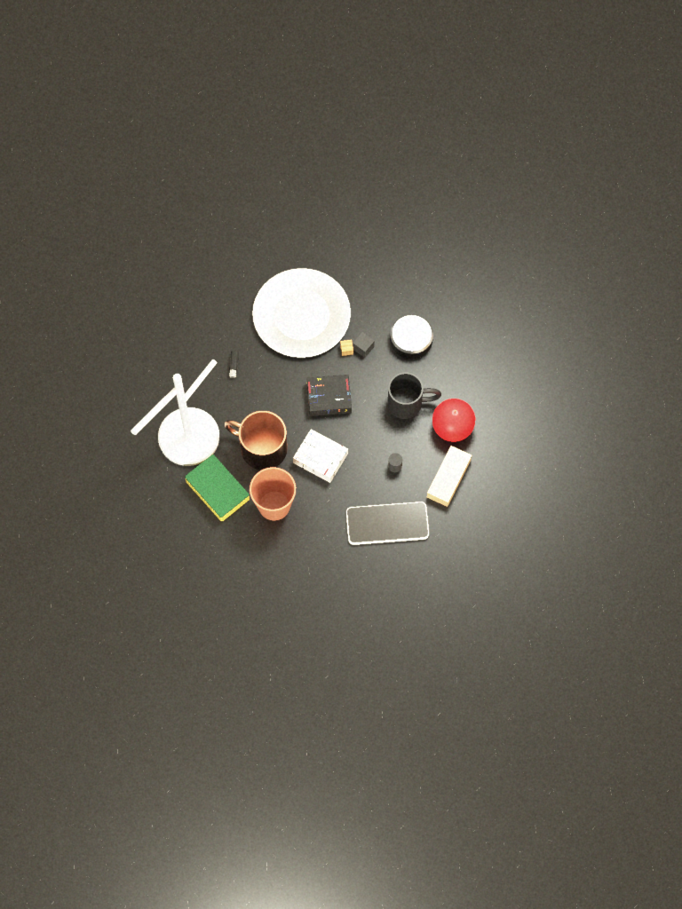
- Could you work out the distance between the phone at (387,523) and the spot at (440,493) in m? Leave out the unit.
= 0.12
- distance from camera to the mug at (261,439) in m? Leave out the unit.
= 3.74
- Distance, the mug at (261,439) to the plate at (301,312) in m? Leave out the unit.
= 0.28
